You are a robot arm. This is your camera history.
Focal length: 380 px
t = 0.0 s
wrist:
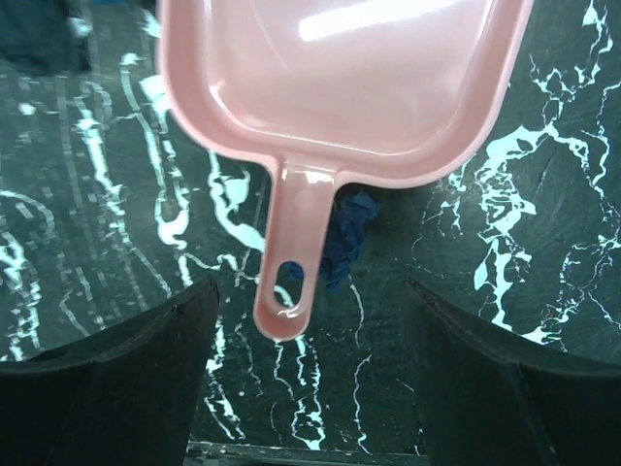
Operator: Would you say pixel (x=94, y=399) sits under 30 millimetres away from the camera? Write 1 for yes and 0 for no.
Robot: 0
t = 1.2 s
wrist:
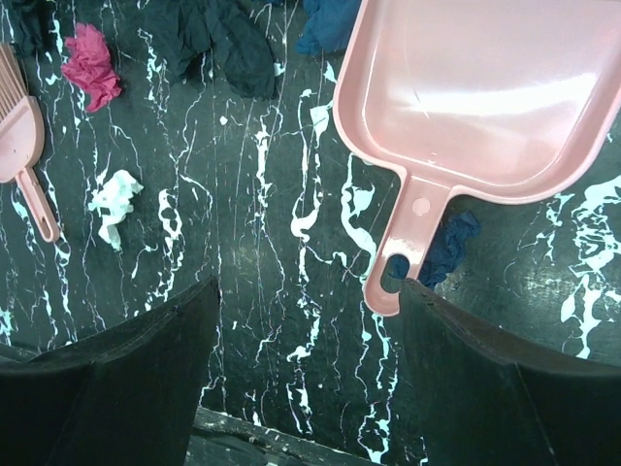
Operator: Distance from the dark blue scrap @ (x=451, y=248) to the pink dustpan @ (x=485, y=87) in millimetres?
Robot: Roughly 93 millimetres
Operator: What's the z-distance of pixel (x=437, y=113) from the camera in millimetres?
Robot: Roughly 228 millimetres
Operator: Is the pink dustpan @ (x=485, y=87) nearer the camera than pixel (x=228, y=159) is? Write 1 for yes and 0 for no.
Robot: 1
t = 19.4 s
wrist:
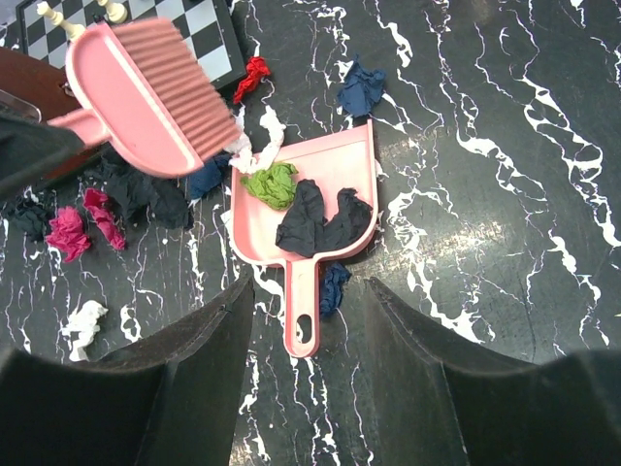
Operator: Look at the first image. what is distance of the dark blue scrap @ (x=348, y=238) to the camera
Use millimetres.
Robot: Roughly 187 millimetres
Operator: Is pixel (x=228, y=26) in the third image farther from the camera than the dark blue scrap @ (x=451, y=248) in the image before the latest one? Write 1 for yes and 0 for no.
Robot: 1
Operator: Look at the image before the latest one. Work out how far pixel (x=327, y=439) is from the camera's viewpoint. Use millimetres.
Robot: Roughly 303 millimetres
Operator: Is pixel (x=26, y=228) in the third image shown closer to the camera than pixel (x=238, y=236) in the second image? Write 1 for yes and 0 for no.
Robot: 0
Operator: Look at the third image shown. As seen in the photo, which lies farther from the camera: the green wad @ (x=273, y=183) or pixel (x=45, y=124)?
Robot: The green wad @ (x=273, y=183)
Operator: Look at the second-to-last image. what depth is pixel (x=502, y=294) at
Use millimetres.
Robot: Roughly 231 millimetres
